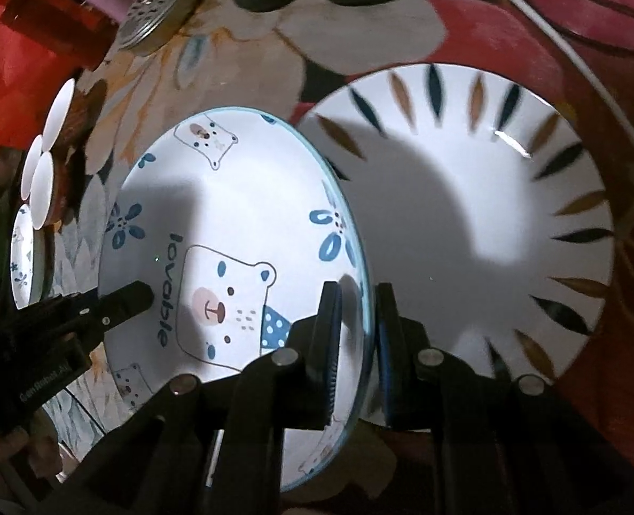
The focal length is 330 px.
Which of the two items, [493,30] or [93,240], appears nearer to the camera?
[493,30]

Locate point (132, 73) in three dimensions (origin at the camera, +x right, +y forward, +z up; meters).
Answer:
(-0.248, 0.325, 0.223)

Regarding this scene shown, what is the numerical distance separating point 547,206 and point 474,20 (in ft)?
0.47

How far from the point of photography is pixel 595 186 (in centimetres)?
11.6

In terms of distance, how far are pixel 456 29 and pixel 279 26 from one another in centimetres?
15.1

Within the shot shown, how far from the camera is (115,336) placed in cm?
17.2

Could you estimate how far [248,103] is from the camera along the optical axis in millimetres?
237

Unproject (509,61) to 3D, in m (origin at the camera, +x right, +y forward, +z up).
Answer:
(0.124, 0.157, 0.125)

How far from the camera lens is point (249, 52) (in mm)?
242

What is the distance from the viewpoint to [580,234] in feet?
0.41

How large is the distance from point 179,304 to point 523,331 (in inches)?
7.46

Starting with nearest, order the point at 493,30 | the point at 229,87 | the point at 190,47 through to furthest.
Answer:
the point at 493,30 → the point at 229,87 → the point at 190,47

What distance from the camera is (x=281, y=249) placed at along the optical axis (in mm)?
145

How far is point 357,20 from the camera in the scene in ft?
0.66

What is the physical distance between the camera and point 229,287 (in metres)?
0.16

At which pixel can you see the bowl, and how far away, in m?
(231, 249), 0.162 m

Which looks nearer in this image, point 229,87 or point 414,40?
point 414,40

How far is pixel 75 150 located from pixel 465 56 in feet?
1.68
